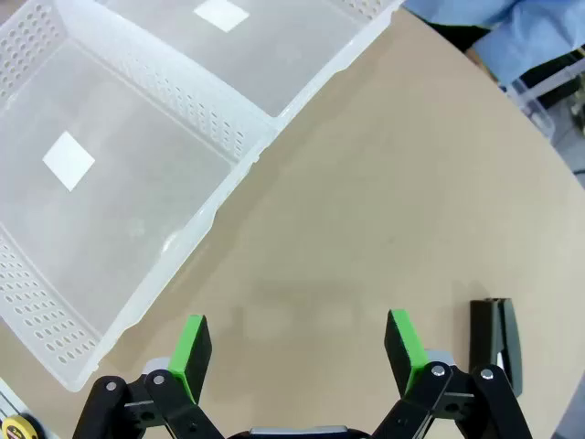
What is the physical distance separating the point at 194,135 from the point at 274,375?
8.17 inches

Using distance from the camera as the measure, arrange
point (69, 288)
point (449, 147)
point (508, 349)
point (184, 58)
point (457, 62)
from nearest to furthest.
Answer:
point (184, 58) → point (69, 288) → point (508, 349) → point (449, 147) → point (457, 62)

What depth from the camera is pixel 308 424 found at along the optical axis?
24.7 cm

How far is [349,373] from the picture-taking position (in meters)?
0.26

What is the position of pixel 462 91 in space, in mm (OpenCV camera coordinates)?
(190, -151, 319)

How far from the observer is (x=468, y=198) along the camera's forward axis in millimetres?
299

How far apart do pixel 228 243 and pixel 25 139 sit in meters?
0.23

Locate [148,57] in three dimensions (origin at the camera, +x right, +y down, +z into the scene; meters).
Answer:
(-0.108, -0.125, 0.210)

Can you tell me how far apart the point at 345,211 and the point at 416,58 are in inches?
7.74

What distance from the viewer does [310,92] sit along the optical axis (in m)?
0.21

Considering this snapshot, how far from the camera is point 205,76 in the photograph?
0.645 feet

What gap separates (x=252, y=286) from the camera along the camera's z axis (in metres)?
0.26

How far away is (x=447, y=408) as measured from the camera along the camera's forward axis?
0.09m

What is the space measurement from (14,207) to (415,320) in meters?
0.38

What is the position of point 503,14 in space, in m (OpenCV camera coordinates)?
(0.282, -0.283, 0.315)

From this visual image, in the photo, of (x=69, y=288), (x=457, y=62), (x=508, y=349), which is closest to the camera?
(x=69, y=288)

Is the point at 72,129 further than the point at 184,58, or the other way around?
the point at 72,129

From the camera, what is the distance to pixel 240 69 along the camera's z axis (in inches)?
11.05

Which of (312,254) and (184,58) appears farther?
(312,254)

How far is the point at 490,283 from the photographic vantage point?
29.0 centimetres

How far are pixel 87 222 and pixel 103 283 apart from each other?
0.05 m

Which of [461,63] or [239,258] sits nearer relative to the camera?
[239,258]

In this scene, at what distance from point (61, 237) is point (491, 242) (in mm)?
403
